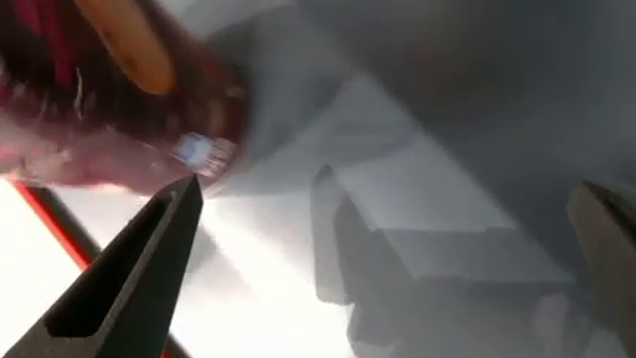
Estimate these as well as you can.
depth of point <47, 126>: 10.8 centimetres
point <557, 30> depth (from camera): 21.5 centimetres
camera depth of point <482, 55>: 22.2 centimetres
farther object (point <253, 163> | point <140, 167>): Point <253, 163>
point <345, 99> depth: 22.7 centimetres
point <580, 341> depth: 19.1 centimetres
